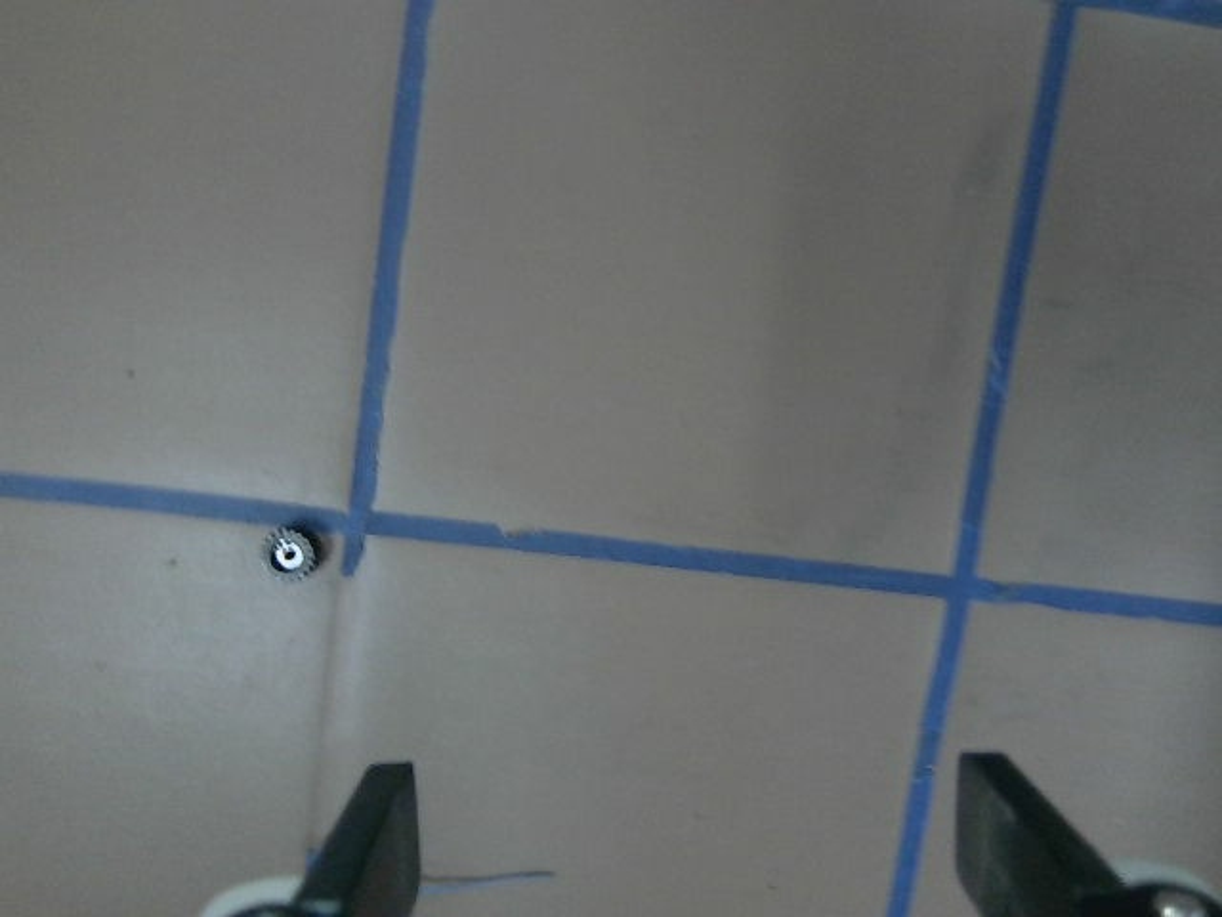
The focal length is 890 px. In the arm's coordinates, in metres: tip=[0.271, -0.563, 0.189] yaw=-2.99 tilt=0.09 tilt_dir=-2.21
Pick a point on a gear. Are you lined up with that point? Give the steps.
Gear: pixel (291, 549)
Where the gripper would land: (617, 583)
Offset right in the image ~ -0.128 m
Offset up in the image ~ 0.018 m
Image right, in the arm's axes = (cos(yaw), sin(yaw)) = (cos(-2.99), sin(-2.99)) = (-0.989, -0.151)
Image up, in the arm's axes = (-sin(yaw), cos(yaw)) = (0.151, -0.989)
Move = offset right * image right + offset up * image up = -0.128 * (-0.989, -0.151) + 0.018 * (0.151, -0.989) = (0.129, 0.002) m
Goal = tip + move = (0.271, -0.563) + (0.129, 0.002) = (0.400, -0.561) m
Distance to move = sqrt(0.129**2 + 0.002**2) = 0.129 m
Lined up (within 0.02 m)? 0.129 >= 0.02, so no
